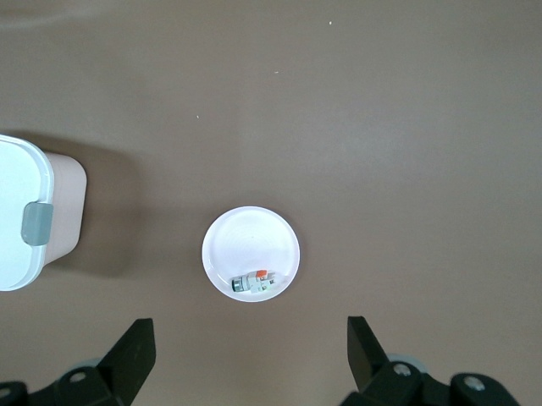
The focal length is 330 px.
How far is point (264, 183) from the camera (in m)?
0.62
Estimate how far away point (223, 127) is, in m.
0.61
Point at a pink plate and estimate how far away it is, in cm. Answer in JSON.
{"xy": [250, 241], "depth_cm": 62.4}
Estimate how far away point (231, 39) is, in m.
0.60
